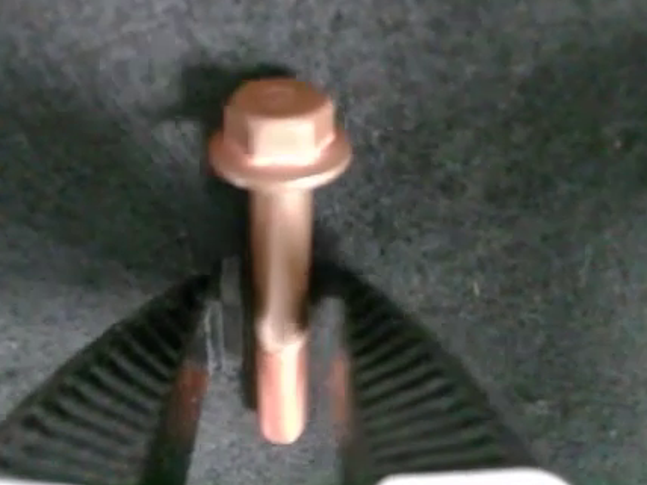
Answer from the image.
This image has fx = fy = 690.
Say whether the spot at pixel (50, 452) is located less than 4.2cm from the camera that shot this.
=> Nope.
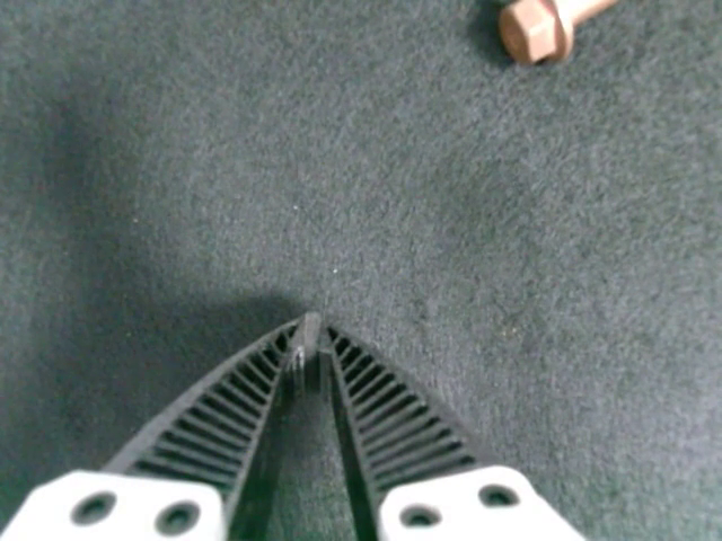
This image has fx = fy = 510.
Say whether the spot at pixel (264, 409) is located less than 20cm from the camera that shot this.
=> Yep.
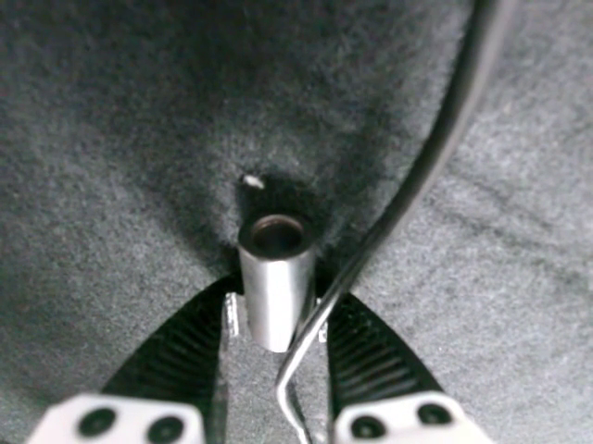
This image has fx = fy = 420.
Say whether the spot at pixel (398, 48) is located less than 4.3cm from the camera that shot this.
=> Nope.
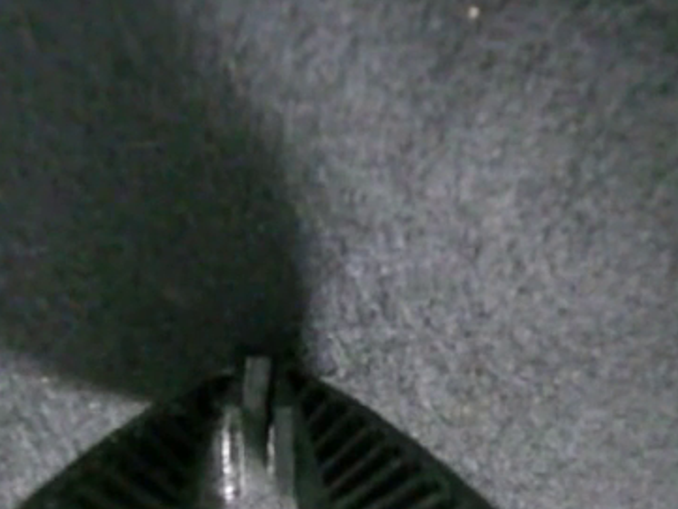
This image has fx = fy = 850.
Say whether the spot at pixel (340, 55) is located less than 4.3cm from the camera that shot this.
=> Nope.
